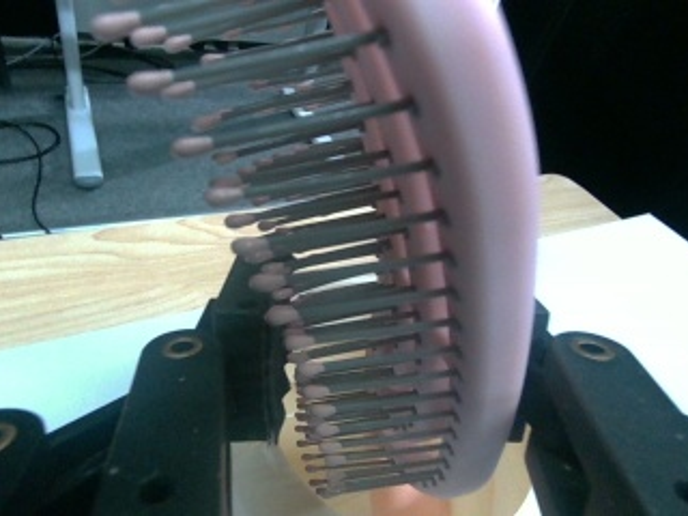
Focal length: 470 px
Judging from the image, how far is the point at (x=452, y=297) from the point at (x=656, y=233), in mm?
469mm
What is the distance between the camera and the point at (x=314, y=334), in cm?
7.6cm
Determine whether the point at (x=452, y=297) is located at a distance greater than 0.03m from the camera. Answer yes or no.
yes
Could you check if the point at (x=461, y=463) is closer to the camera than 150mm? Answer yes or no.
yes
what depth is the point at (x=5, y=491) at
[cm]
4.8cm
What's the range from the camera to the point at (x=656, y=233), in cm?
44.4cm
